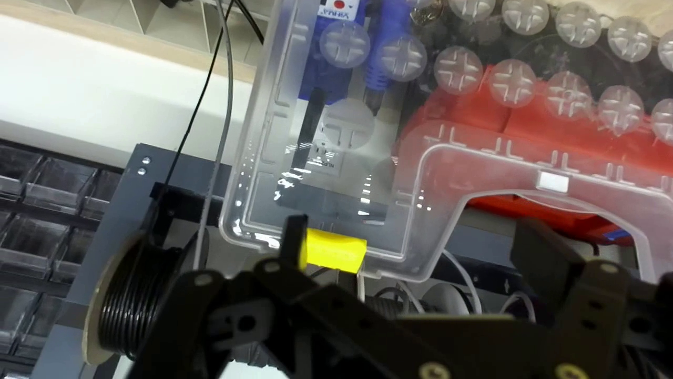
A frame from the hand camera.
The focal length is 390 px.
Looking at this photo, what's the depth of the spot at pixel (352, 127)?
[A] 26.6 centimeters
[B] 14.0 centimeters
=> A
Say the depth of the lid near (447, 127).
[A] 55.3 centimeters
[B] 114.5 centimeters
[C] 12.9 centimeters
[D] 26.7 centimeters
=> D
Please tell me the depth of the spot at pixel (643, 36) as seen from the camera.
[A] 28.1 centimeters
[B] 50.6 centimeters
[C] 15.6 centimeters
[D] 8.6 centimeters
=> A
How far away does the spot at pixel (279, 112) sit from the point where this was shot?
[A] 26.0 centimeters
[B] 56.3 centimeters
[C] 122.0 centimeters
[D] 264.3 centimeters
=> A
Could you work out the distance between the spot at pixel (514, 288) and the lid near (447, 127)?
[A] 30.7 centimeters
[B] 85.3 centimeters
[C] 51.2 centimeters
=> A
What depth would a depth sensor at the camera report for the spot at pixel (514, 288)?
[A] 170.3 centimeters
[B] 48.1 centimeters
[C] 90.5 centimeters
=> B
